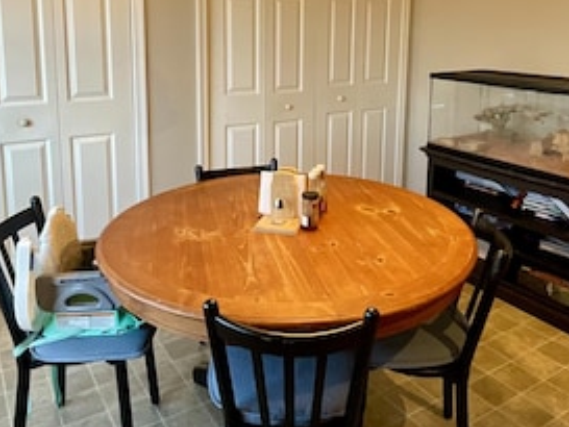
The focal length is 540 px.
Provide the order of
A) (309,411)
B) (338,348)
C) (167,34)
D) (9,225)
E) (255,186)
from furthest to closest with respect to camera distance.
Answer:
(167,34)
(255,186)
(9,225)
(309,411)
(338,348)

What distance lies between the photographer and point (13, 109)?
105 inches

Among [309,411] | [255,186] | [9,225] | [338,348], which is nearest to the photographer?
[338,348]

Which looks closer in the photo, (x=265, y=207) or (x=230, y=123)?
(x=265, y=207)

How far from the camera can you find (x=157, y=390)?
7.41 feet

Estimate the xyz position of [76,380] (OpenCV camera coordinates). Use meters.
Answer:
(-0.86, 0.65, 2.42)

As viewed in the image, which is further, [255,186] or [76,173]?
[76,173]

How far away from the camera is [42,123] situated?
2.75 m

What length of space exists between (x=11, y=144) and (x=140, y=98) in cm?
68

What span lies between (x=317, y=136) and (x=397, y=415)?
1965 millimetres

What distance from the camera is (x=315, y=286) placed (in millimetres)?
1533

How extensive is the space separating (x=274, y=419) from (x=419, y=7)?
3.23 m

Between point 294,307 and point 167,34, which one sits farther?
point 167,34

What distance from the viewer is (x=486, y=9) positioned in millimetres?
3328

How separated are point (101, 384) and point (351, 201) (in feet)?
4.17

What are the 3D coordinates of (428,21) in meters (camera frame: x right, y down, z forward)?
(1.06, -1.43, 3.74)

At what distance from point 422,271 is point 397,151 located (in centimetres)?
267

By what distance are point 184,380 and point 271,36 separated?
6.58ft

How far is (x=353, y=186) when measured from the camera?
92.5 inches

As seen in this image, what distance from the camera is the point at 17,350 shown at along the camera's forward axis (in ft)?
5.84

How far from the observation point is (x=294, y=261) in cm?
167

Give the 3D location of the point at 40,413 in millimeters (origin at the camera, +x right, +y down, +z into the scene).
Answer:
(-916, 718, 2225)

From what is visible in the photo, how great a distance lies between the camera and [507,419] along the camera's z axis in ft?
7.17
